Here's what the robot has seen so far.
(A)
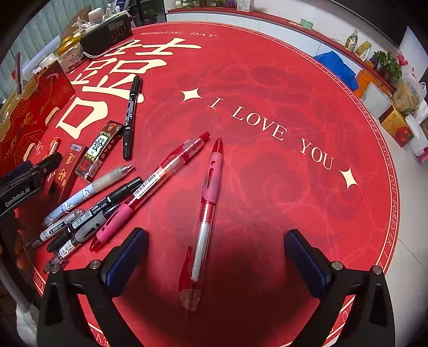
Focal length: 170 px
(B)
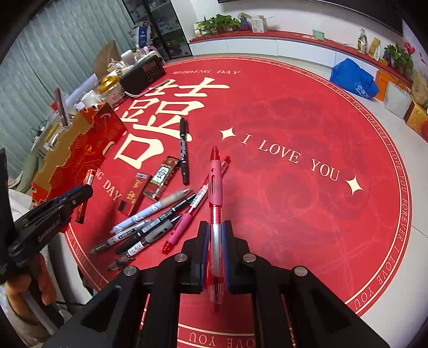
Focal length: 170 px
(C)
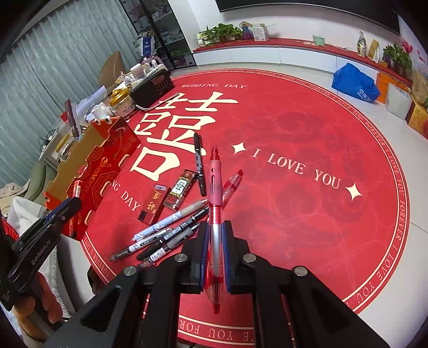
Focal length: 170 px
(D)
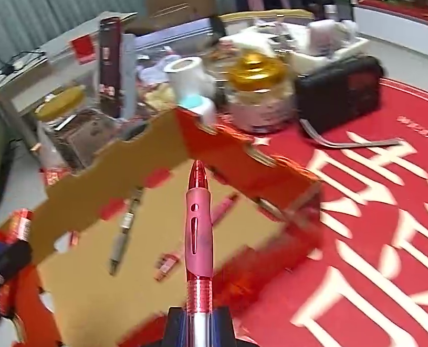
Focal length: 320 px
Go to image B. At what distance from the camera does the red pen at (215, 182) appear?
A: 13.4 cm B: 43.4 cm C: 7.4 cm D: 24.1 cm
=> A: 13.4 cm
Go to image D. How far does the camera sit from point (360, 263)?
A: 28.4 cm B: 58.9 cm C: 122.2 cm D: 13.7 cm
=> A: 28.4 cm
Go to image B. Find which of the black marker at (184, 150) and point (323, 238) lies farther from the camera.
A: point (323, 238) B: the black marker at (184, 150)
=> B: the black marker at (184, 150)
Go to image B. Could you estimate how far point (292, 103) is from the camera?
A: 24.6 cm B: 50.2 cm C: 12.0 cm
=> A: 24.6 cm
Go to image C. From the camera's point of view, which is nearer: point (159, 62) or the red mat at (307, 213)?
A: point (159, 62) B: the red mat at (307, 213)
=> B: the red mat at (307, 213)
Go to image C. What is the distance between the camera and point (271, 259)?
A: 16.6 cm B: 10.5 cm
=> A: 16.6 cm
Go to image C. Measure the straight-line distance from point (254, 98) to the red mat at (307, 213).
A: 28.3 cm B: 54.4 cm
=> A: 28.3 cm
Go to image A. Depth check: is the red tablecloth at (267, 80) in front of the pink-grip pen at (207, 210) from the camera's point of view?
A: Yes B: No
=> B: No
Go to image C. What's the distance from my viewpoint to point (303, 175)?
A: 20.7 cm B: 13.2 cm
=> A: 20.7 cm
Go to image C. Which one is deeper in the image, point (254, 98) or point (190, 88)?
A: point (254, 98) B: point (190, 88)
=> B: point (190, 88)
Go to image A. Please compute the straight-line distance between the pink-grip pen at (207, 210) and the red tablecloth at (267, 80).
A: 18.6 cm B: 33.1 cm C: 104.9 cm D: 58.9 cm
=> A: 18.6 cm
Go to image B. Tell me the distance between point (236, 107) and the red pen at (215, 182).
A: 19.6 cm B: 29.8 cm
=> A: 19.6 cm
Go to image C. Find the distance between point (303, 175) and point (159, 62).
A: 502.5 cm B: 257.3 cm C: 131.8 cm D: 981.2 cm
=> B: 257.3 cm
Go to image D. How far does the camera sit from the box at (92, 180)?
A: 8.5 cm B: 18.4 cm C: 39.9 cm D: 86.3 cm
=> C: 39.9 cm
